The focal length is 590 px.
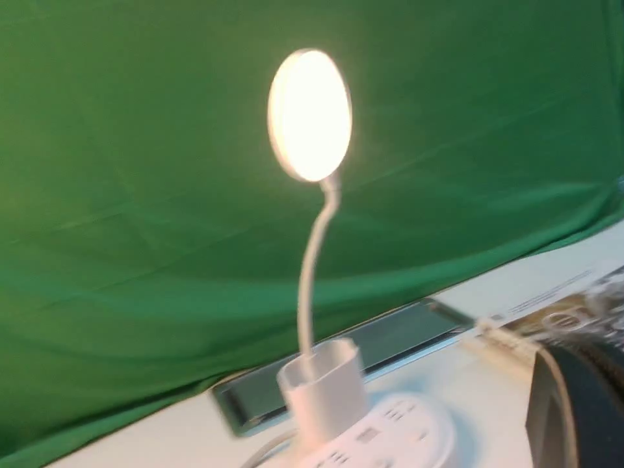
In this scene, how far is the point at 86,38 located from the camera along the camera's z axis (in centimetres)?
55.7

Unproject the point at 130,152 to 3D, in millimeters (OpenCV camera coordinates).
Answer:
(-176, -80, 593)

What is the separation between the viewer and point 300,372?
1.595 feet

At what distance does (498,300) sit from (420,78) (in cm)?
27.5

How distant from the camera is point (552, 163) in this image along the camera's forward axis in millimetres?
759

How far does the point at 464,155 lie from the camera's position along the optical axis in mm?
715

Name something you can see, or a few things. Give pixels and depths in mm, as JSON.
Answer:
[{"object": "lit lamp", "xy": [311, 117], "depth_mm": 408}]

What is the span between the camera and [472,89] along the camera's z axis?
27.32 inches

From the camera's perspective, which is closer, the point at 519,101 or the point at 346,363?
the point at 346,363

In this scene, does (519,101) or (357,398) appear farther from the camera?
(519,101)

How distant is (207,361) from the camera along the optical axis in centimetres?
65.2

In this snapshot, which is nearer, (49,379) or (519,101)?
(49,379)

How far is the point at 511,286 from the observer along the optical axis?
704mm

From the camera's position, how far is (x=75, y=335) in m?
0.600

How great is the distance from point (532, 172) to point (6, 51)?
0.600 m

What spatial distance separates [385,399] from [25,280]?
1.173ft

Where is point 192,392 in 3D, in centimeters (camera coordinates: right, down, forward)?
(-12.9, 17.2, 64.7)

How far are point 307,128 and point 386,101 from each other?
11.34 inches
